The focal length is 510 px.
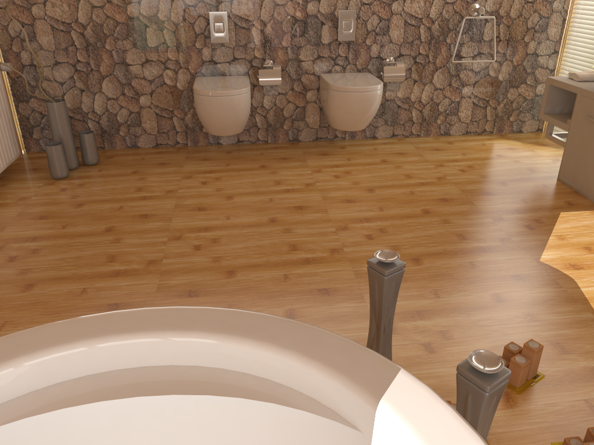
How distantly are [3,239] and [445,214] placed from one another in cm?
225

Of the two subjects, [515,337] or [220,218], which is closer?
[515,337]

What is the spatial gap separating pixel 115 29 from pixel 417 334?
2825 mm

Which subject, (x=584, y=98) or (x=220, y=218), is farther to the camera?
(x=584, y=98)

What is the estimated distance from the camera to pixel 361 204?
2876mm

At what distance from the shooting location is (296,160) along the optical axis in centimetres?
356

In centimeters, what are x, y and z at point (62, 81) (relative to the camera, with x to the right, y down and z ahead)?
(-160, -97, 351)

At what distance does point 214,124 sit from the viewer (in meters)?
3.35

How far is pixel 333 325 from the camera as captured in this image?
74.7 inches

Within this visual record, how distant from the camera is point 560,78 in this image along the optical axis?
10.5 ft

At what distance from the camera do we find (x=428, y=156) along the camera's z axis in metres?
3.63

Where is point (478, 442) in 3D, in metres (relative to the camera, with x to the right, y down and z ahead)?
(0.21, 0.25, 0.59)

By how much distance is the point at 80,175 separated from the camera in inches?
130

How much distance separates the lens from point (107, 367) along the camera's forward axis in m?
0.77

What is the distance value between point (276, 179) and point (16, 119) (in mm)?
1920

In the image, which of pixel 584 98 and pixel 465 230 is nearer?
pixel 465 230

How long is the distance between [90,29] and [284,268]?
2.28 m

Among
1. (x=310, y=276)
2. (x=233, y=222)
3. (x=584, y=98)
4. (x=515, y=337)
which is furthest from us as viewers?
(x=584, y=98)

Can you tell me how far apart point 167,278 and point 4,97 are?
74.2 inches

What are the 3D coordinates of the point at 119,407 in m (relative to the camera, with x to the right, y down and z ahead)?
(-0.27, 0.28, 0.79)

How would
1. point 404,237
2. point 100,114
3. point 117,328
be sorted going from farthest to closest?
point 100,114, point 404,237, point 117,328

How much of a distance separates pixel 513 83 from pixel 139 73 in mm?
2762

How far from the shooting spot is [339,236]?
8.32 feet
